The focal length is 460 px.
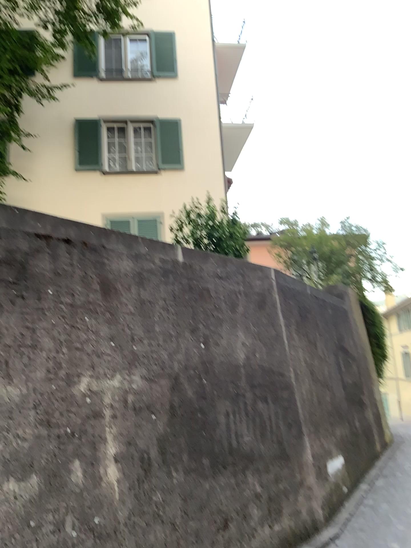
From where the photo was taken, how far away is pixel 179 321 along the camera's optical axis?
373cm

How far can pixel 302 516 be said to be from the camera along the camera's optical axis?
4.39 meters

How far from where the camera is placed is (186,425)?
345 cm

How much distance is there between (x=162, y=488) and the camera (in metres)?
3.08

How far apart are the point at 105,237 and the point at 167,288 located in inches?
27.6

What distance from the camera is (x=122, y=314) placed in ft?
10.6

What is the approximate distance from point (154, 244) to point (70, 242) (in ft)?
2.73

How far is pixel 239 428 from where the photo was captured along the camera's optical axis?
3.99 metres

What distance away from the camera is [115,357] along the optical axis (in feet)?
10.1

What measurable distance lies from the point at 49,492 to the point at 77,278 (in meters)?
1.26

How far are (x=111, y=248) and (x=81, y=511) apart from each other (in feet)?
5.51

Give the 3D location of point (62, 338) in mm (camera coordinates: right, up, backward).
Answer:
(-869, -396, -2770)

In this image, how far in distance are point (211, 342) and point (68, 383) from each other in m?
1.54

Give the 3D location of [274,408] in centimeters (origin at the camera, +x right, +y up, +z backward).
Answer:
(66, -134, -451)

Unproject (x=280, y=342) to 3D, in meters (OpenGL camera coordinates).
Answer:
(0.79, -0.75, -4.93)

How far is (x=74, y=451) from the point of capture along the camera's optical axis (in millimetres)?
2627

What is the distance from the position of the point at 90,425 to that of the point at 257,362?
6.86ft

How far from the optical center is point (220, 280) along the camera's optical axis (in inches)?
172
